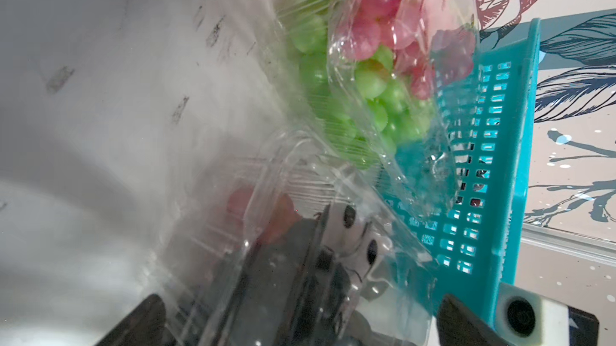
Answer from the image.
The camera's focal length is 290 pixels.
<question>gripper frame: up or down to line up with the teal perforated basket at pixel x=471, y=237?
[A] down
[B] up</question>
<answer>A</answer>
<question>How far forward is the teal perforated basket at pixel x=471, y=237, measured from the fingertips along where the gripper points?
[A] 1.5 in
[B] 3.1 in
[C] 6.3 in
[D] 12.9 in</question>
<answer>B</answer>
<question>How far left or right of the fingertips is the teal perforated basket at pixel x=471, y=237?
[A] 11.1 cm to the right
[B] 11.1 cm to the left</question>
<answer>A</answer>
